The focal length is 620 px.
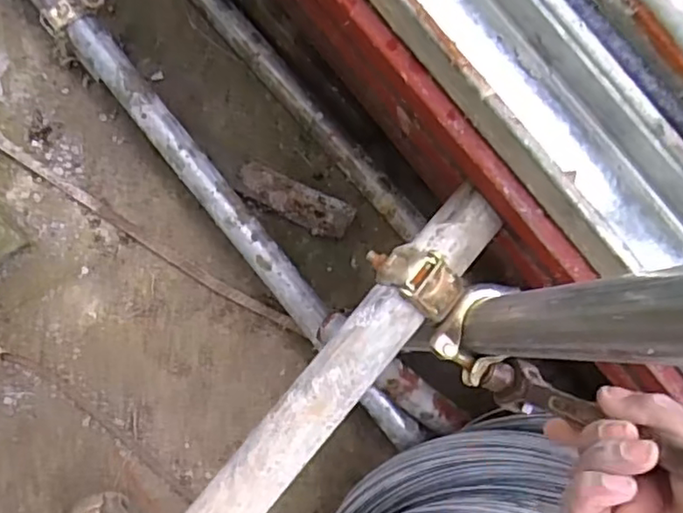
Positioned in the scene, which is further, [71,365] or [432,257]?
[71,365]

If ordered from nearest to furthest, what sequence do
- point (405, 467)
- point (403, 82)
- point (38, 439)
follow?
point (403, 82) → point (405, 467) → point (38, 439)

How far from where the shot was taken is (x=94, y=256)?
3.028 feet

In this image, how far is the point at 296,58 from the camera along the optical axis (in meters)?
0.95

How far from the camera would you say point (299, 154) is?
973 mm

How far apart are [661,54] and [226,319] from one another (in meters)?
0.69

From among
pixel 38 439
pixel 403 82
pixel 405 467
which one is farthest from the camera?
pixel 38 439

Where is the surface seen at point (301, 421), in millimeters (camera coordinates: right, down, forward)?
(-31, 127, 478)

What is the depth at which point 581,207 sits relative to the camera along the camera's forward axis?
42.4 centimetres

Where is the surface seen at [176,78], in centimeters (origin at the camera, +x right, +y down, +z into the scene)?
(-26.0, -28.0, 96.9)

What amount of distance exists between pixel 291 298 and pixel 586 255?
1.516 feet

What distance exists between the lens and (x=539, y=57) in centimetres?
47.4

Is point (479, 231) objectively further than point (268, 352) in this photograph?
No

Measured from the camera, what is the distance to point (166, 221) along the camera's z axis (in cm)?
94.5

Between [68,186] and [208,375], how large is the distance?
1.163ft

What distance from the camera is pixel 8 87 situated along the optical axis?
927 millimetres

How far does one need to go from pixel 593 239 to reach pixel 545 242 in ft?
0.14

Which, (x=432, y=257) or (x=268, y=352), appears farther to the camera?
(x=268, y=352)

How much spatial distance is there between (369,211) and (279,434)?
1.800 ft

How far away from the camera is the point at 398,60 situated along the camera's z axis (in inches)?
18.54

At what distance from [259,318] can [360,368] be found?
0.49m

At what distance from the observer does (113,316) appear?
0.92 metres

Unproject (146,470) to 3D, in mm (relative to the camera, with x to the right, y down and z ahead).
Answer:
(-288, 316, 907)
